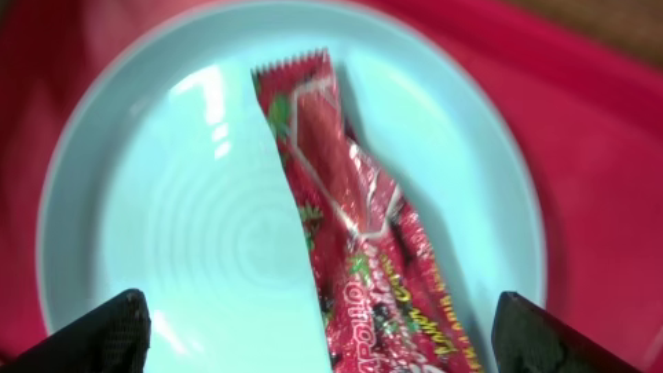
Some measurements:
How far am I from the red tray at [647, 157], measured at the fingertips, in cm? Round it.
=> ~13 centimeters
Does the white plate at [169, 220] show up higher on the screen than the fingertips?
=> yes
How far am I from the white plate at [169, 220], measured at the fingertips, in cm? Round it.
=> ~11 centimeters
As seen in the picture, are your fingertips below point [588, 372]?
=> no
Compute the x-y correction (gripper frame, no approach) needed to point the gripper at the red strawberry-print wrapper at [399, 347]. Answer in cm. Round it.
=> 3 centimeters to the right, 5 centimeters down
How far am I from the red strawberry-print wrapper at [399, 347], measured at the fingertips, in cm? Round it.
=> ~7 centimeters
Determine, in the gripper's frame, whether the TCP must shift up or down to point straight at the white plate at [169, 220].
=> down
